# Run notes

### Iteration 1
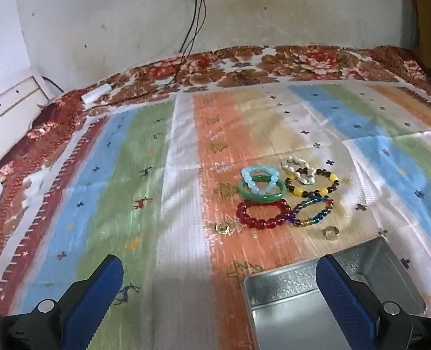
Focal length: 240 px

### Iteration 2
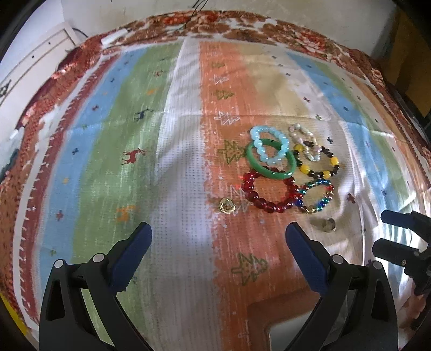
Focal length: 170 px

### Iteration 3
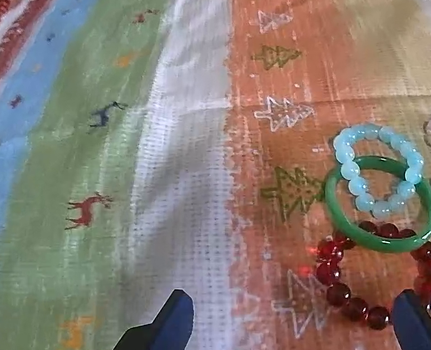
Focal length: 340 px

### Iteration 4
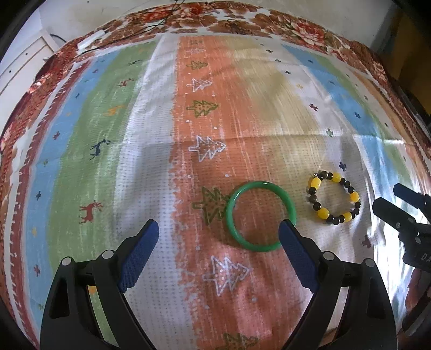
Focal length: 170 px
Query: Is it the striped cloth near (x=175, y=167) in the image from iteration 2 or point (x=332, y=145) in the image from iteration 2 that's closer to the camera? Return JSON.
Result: {"value": "striped cloth near (x=175, y=167) in the image from iteration 2"}
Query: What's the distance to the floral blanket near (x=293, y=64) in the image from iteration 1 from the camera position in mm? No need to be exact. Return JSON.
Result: {"value_mm": 898}
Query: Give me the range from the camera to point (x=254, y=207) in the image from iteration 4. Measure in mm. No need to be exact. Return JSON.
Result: {"value_mm": 161}
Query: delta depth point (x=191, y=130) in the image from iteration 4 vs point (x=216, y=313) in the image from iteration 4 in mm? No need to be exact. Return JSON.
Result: {"value_mm": 84}
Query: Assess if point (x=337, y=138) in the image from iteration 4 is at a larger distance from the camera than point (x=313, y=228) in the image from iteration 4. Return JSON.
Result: {"value": true}
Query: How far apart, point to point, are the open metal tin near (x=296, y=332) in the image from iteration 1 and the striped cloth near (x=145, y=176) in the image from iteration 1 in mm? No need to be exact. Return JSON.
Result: {"value_mm": 356}
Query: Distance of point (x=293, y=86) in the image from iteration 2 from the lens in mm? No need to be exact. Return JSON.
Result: {"value_mm": 324}
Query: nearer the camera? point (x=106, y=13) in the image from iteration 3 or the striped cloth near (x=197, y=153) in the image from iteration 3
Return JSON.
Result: {"value": "striped cloth near (x=197, y=153) in the image from iteration 3"}
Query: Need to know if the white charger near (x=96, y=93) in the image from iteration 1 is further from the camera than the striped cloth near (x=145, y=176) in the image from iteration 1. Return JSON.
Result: {"value": true}
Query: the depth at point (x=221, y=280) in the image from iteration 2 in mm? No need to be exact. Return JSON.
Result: {"value_mm": 149}
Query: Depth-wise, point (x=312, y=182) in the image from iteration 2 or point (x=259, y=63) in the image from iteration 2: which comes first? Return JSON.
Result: {"value": "point (x=312, y=182) in the image from iteration 2"}
